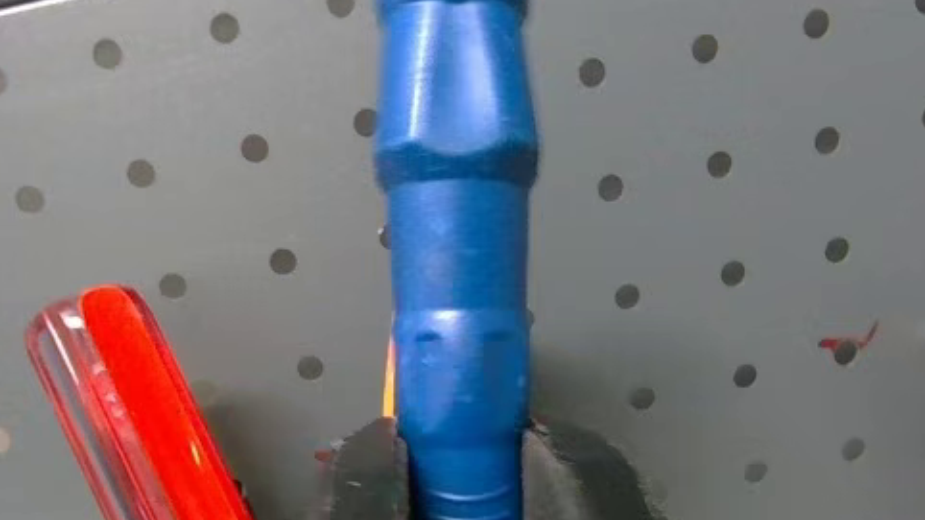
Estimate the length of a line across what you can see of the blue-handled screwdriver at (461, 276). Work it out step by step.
Actual size ≈ 1.6 cm
Edge pixels: (392, 276), (526, 276)
Size in pixels = 526 − 392 = 134 px
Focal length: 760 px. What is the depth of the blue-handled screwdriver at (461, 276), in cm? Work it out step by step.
Depth = focal length × actual size / size in pixels = 760 × 1.6 / 134 = 9.1 cm
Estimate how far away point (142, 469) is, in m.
0.14
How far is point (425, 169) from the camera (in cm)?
8.8
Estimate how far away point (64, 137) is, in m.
0.19
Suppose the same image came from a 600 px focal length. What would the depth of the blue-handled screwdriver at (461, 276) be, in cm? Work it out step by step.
Depth = focal length × actual size / size in pixels = 600 × 1.6 / 134 = 7.2 cm
